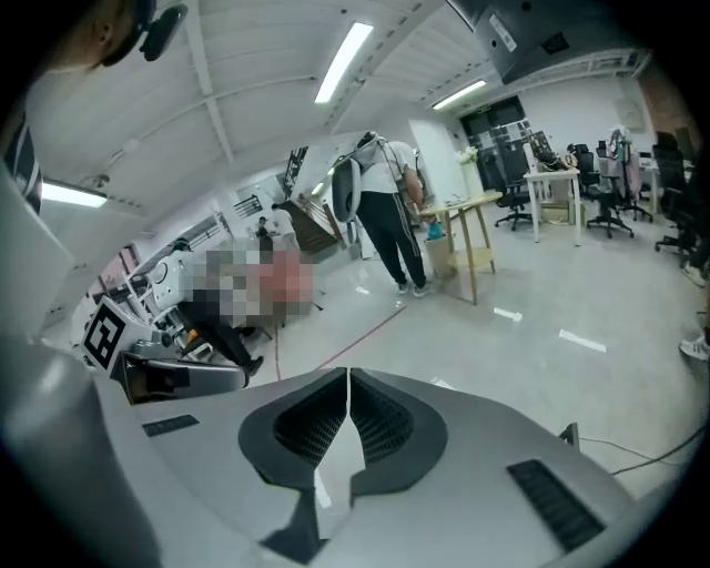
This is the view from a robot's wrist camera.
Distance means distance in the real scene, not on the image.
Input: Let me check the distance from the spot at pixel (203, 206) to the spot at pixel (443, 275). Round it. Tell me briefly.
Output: roughly 378 cm
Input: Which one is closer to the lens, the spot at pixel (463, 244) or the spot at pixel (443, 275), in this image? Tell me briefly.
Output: Should be the spot at pixel (443, 275).
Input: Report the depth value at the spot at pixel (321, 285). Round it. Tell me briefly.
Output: Roughly 288 cm from the viewpoint.
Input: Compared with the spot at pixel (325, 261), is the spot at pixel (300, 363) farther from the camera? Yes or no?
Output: No.
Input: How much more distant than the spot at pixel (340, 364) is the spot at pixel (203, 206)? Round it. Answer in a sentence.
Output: It's 110 cm farther away.
